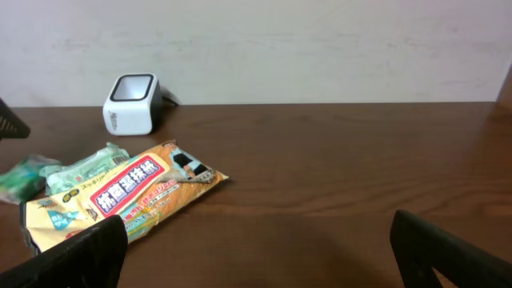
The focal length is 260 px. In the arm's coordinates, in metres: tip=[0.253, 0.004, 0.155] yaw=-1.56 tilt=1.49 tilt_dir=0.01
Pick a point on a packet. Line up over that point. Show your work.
Packet: at (142, 190)
Going straight down, the gripper lands: below the picture
Offset right in the picture ≈ -0.133 m
Offset up in the picture ≈ 0.166 m
Picture right, in the arm's axes = (cos(yaw), sin(yaw)) = (cos(-1.56), sin(-1.56)) = (0.011, -1.000)
Picture up, in the arm's axes = (-sin(yaw), cos(yaw)) = (1.000, 0.011)
Move = offset right × picture right + offset up × picture up = -0.133 × (0.011, -1.000) + 0.166 × (1.000, 0.011) = (0.165, 0.135) m
Target = tip + move = (0.253, 0.004) + (0.165, 0.135) = (0.418, 0.139) m
Distance to move = √(0.165² + 0.135²) = 0.213 m
Lined up to begin with (within 0.02 m)? 0.213 ≥ 0.02, so no
